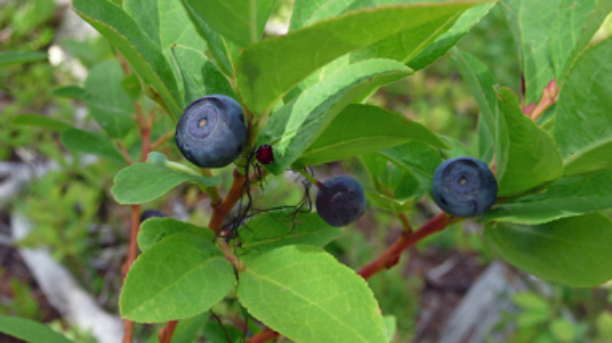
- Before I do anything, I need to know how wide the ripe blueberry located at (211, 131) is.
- 10 millimetres
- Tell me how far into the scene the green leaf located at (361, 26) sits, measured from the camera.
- 89 millimetres
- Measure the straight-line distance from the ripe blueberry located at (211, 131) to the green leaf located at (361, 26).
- 30 millimetres
